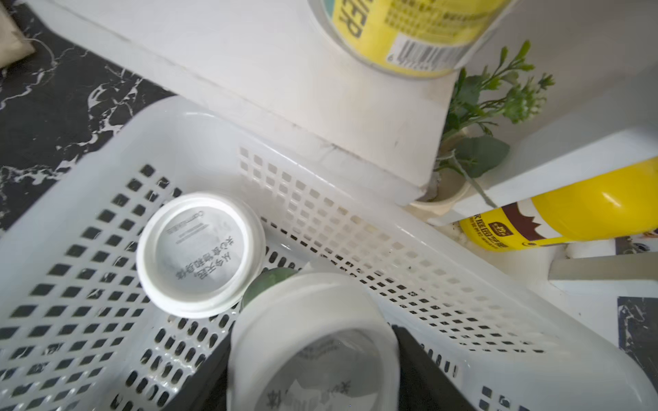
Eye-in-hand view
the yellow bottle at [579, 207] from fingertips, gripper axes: 17.0 centimeters to the right / 2.1 centimeters up / 7.4 centimeters forward
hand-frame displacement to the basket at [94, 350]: 15.3 centimeters to the left / 6.3 centimeters down / 3.6 centimeters forward
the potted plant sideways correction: 10.7 centimeters to the right
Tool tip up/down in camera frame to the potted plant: up
